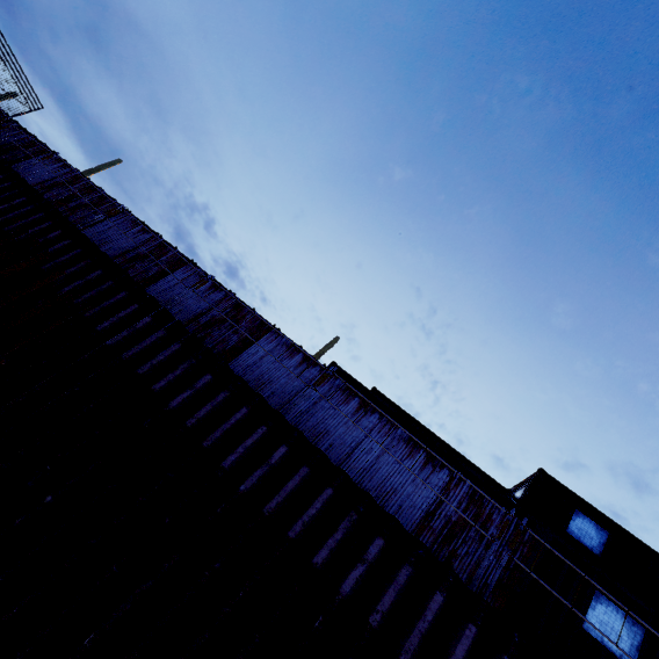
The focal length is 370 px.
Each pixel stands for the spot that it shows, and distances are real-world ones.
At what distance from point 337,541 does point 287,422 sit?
2.03m

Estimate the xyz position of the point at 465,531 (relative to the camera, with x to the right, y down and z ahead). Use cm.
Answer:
(282, 419, 754)

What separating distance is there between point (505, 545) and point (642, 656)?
2627 millimetres

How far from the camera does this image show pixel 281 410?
9168 millimetres

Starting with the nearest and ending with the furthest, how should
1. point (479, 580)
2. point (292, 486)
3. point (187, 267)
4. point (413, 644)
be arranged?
1. point (413, 644)
2. point (292, 486)
3. point (479, 580)
4. point (187, 267)

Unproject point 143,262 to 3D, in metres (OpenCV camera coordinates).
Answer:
(-6.05, -2.15, 12.31)

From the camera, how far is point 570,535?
9.71m

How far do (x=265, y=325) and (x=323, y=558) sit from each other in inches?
266

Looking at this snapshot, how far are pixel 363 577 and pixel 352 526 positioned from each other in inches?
25.4

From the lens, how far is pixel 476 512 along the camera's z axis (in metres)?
7.79

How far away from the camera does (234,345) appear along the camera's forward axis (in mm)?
10335

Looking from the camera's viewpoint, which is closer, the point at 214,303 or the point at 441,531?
the point at 441,531

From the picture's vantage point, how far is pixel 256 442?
6199 mm

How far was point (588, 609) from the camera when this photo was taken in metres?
6.79

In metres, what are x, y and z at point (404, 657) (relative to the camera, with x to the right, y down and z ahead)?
(0.93, 4.05, 4.52)

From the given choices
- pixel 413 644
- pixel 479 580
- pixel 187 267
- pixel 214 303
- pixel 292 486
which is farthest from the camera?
pixel 187 267

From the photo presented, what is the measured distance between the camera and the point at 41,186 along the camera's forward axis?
14837 mm

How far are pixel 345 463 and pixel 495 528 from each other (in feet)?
11.1

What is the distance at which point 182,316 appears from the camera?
1096cm

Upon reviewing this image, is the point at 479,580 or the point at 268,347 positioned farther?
the point at 268,347

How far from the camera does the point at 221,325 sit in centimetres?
1076

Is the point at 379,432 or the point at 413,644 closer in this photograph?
the point at 413,644

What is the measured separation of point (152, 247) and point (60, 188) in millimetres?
5575
